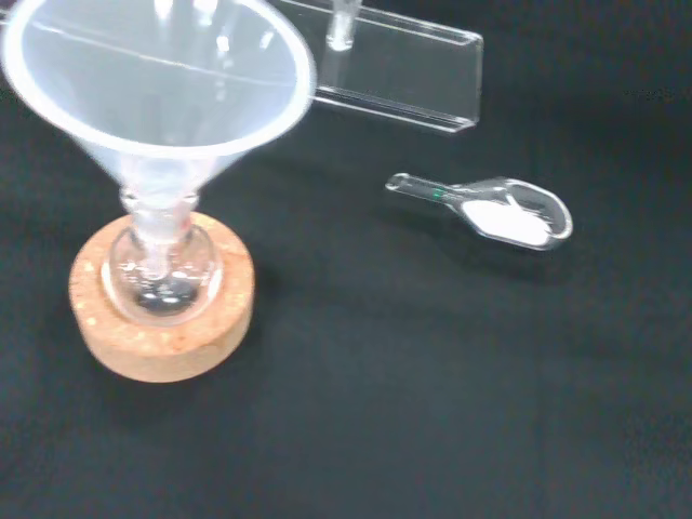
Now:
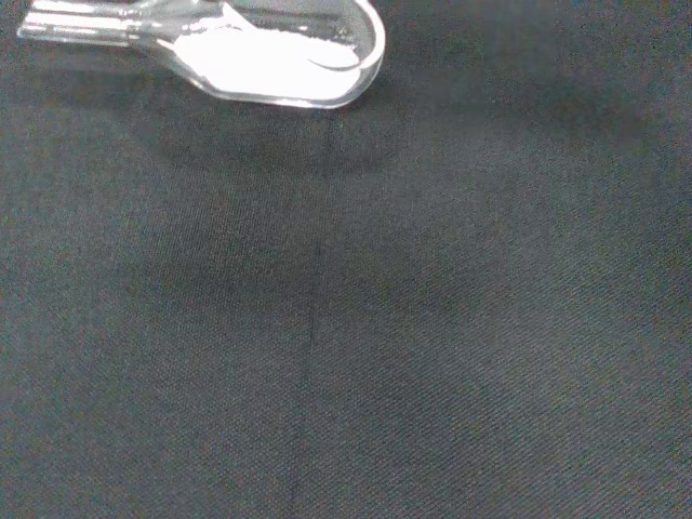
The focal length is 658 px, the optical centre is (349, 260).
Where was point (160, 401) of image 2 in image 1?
[480, 379]
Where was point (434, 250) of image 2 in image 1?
[593, 327]
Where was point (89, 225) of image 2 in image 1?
[429, 291]
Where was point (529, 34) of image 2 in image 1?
[626, 224]
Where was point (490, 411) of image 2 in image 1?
[626, 402]
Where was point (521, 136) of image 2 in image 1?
[627, 277]
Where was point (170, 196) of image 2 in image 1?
[464, 282]
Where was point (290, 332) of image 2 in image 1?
[533, 356]
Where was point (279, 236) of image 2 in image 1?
[520, 309]
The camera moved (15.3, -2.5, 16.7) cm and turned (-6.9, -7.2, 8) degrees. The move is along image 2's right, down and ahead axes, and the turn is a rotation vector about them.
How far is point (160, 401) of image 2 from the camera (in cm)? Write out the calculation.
Same point in image 1: (480, 379)
Lens distortion: small
With the camera's turn undone = (480, 379) rotated by (6.9, 7.2, -8) degrees = (576, 276)
Parallax in x = 576 - 160 = 416 px
Pixels from centre = 576 - 349 = 227 px
Depth = (focal length * move right - pixels from centre * move ahead) / parallax = (658 * 15.3 - 227 * 16.7) / 416 = (10067.4 - 3790.9) / 416 = 6276.5 / 416 = 15.1 cm
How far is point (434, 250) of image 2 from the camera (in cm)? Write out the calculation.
Same point in image 1: (593, 327)
Lens distortion: small
With the camera's turn undone = (593, 327) rotated by (6.9, 7.2, -8) degrees = (693, 207)
Parallax in x = 693 - 434 = 259 px
Pixels from centre = 693 - 349 = 344 px
Depth = (focal length * move right - pixels from centre * move ahead) / parallax = (658 * 15.3 - 344 * 16.7) / 259 = (10067.4 - 5744.8) / 259 = 4322.6 / 259 = 16.7 cm
